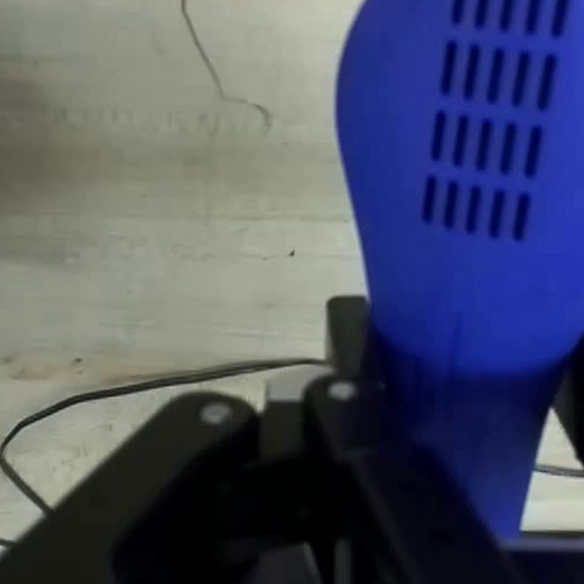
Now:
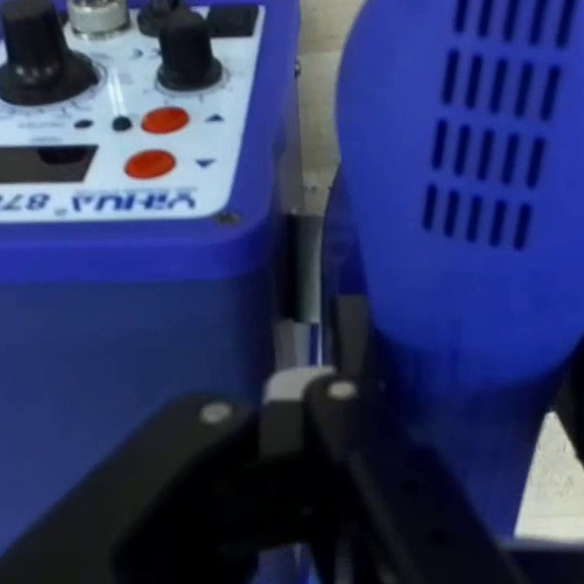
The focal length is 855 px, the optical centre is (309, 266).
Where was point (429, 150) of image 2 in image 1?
moved
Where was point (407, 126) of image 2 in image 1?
moved
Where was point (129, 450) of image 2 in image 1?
on the gripper
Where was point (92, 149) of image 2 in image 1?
out of view
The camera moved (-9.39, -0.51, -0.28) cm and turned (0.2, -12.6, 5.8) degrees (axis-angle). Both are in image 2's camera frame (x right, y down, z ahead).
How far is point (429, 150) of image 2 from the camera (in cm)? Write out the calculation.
Match in image 1: it moved, so can't triangulate
Depth by eye ≈ 12.9 cm
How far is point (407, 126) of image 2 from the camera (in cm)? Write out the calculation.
Match in image 1: it moved, so can't triangulate
Depth by eye ≈ 13.0 cm
